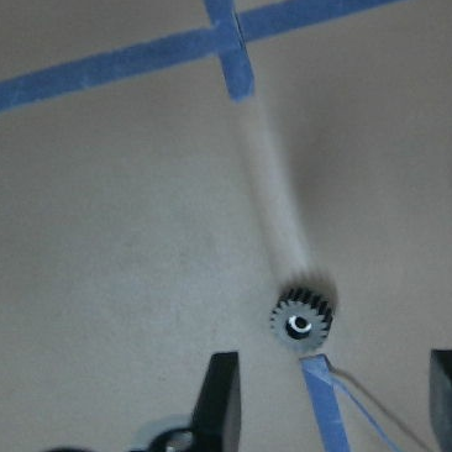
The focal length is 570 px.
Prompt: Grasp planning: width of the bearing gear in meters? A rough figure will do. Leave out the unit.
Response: 0.02

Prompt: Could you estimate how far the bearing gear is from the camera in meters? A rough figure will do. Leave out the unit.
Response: 0.22

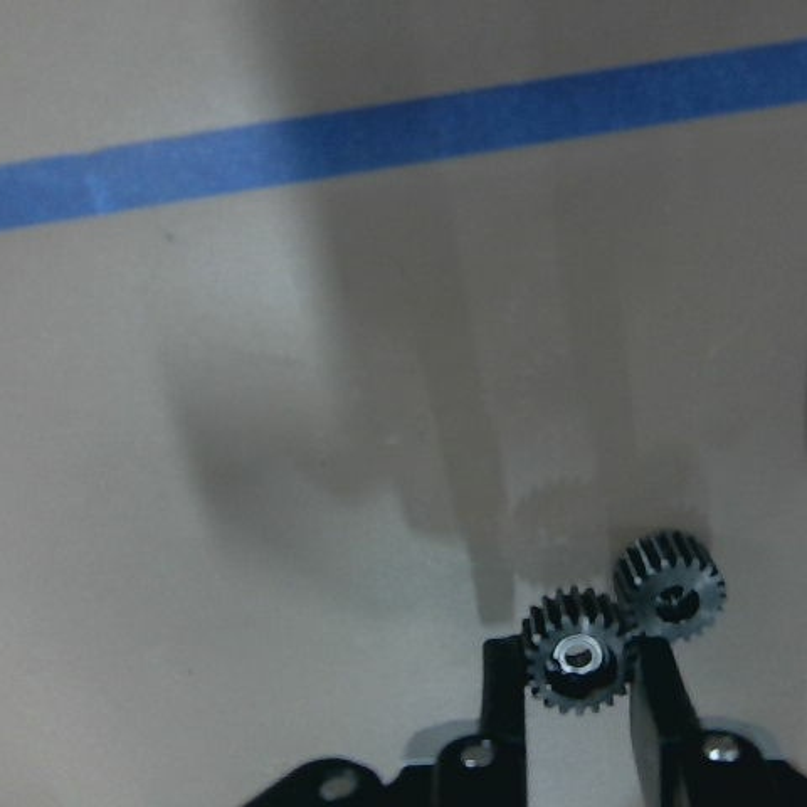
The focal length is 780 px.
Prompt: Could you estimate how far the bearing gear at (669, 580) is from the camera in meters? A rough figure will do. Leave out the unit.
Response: 0.16

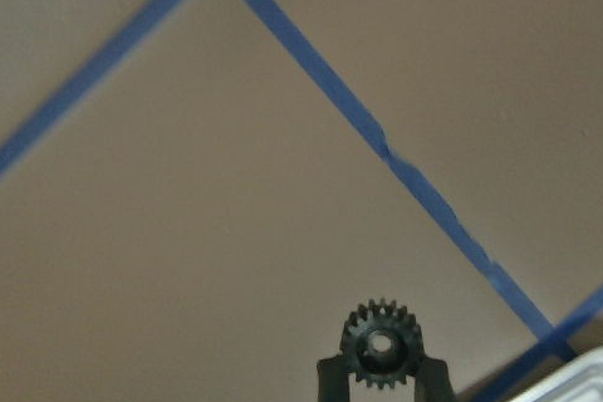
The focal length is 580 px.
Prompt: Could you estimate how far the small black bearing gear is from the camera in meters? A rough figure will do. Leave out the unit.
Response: 0.16

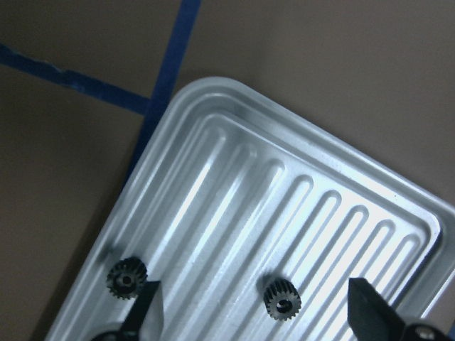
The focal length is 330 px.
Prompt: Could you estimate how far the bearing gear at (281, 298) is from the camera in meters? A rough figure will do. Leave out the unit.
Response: 0.20

